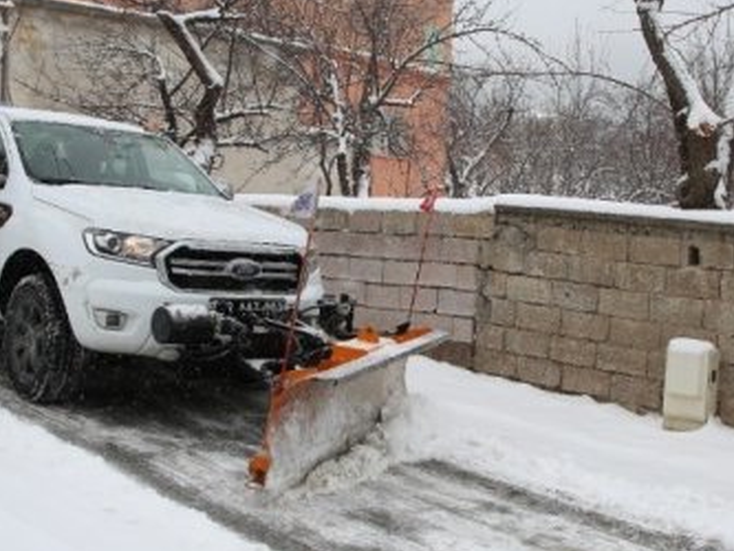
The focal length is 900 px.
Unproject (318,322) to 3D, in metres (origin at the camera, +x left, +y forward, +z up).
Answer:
(0.30, 5.80, -0.31)

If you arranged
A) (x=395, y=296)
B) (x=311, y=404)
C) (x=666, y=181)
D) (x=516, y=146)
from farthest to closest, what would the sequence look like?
(x=516, y=146)
(x=666, y=181)
(x=395, y=296)
(x=311, y=404)

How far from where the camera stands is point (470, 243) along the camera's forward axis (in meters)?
7.61

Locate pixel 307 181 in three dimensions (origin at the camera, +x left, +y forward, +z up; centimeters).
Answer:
(134, 2088, 215)

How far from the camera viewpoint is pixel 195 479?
15.2 ft

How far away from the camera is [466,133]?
664 inches

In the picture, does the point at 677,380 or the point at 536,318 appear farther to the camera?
the point at 536,318

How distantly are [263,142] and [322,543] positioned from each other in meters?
10.4

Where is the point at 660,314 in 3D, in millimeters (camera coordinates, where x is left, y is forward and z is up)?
(-2156, 6476, -284)

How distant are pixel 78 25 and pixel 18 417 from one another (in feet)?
47.4

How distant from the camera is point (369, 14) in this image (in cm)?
1298

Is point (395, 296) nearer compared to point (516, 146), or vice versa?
point (395, 296)

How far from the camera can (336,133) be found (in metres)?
12.3

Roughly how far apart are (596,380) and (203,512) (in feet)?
12.0

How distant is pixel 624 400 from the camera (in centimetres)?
666

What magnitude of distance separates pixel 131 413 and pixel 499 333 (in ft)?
10.1

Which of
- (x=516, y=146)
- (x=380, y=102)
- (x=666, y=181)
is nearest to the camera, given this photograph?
(x=380, y=102)

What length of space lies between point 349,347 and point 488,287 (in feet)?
9.10

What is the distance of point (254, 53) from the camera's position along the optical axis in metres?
14.8

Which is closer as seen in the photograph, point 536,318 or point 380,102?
point 536,318

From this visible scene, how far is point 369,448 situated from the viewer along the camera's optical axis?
531 cm

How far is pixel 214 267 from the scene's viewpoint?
5.45 metres

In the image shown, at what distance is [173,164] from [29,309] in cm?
173
